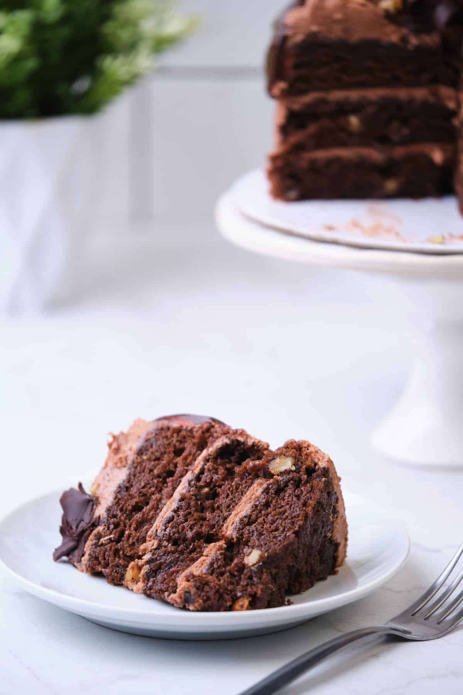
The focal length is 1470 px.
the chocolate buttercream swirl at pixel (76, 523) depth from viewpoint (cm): 63
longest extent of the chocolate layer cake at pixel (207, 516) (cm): 12
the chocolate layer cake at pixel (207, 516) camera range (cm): 61
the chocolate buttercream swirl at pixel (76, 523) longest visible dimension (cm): 3
